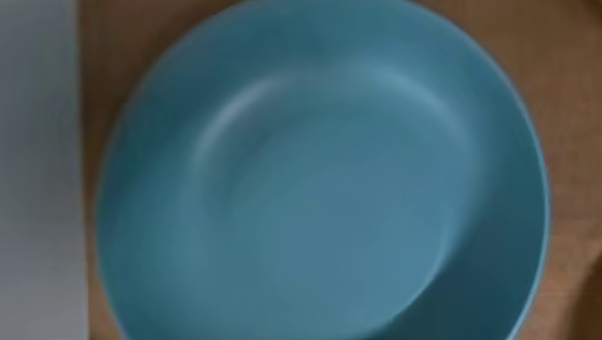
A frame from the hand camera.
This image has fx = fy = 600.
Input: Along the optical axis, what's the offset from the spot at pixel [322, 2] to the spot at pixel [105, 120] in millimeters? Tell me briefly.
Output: 65 millimeters farther.
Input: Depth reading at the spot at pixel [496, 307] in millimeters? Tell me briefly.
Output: Roughly 251 millimeters from the viewpoint.
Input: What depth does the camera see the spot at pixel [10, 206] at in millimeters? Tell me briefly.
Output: 352 millimeters, roughly.
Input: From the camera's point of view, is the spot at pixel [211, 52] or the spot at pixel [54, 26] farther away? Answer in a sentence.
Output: My answer is the spot at pixel [54, 26].
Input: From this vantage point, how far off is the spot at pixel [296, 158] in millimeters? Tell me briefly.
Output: Estimated at 317 millimeters.
